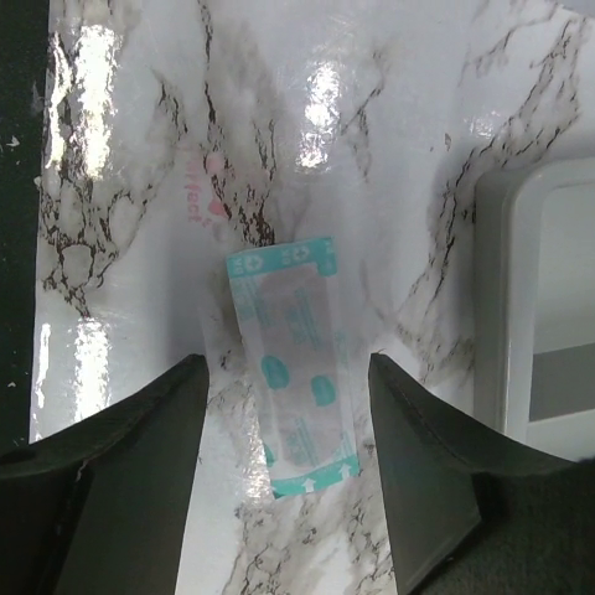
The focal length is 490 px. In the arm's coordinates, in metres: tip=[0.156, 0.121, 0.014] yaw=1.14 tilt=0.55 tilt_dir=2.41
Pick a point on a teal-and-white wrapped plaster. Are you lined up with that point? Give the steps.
Teal-and-white wrapped plaster: pixel (283, 322)
Going straight down, the gripper lands at: (286, 358)
Gap right in the image ≈ -0.001 m
Gap up in the image ≈ 0.012 m
Image right, in the arm's axes = (cos(yaw), sin(yaw)) = (cos(1.14), sin(1.14)) = (0.418, 0.909)
Image up, in the arm's axes = (-sin(yaw), cos(yaw)) = (-0.909, 0.418)
Move = gap right * image right + gap up * image up = -0.001 * (0.418, 0.909) + 0.012 * (-0.909, 0.418) = (-0.011, 0.004) m
New position = tip + move = (0.156, 0.121) + (-0.011, 0.004) = (0.145, 0.125) m
Distance to move = sqrt((-0.011)^2 + 0.004^2) = 0.012 m
Lined up (within 0.02 m)? 0.012 < 0.02, so yes
